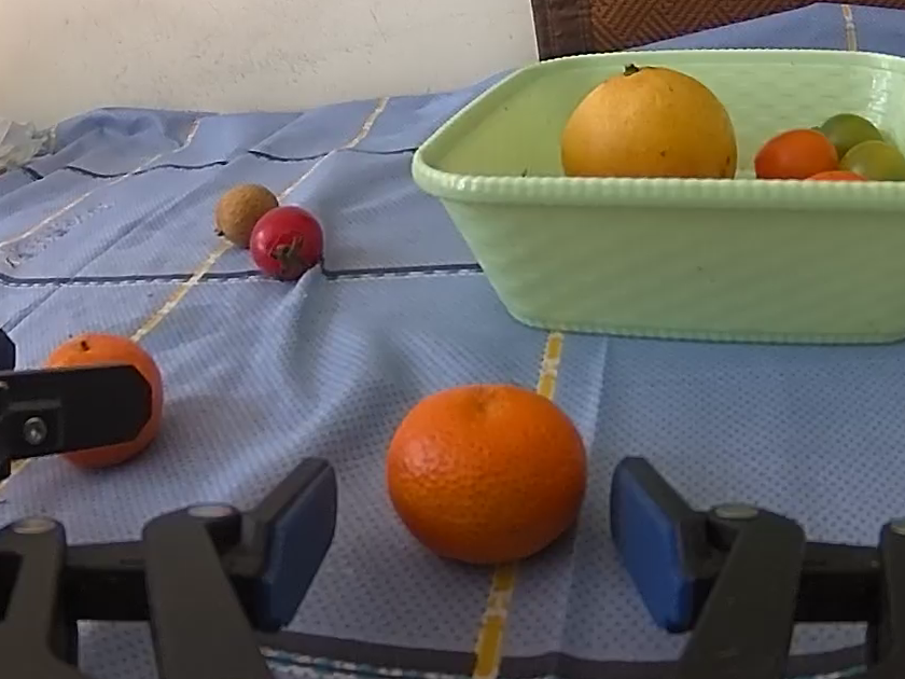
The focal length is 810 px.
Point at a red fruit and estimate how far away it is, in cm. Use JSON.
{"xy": [287, 238], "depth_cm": 28.9}
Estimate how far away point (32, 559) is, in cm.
7.3
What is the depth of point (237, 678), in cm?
6.1
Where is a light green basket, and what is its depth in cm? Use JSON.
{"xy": [742, 258], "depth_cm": 19.6}
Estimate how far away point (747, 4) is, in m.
0.452
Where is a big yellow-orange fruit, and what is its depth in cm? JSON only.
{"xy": [652, 121], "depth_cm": 25.8}
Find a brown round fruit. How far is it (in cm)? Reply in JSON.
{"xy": [246, 204], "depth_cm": 32.6}
